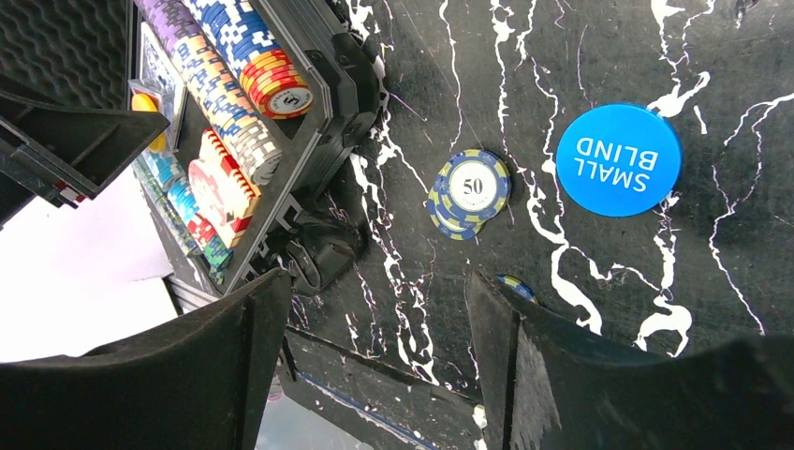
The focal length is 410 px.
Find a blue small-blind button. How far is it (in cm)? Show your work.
Position in the image: (619, 150)
Opposite edges: (618, 104), (618, 217)
Size in pixels = 217 - 104 = 113 px
Physical size ≈ 4.9 cm
Distance from the camera = focal length × physical size / size in pixels = 410 × 4.9 / 113 = 17.8 cm
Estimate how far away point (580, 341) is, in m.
0.080
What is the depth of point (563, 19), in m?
0.174
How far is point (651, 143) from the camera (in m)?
0.164
